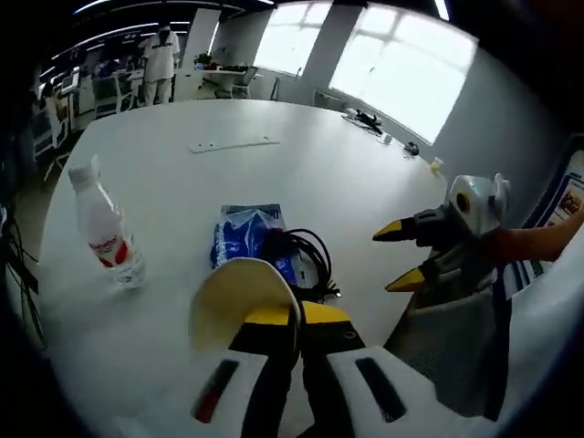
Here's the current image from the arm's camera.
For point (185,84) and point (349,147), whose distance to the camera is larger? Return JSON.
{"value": "point (185,84)"}
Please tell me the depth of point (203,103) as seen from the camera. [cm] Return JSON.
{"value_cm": 75.4}
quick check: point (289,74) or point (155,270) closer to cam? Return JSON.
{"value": "point (155,270)"}
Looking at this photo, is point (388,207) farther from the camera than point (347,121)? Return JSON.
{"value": false}
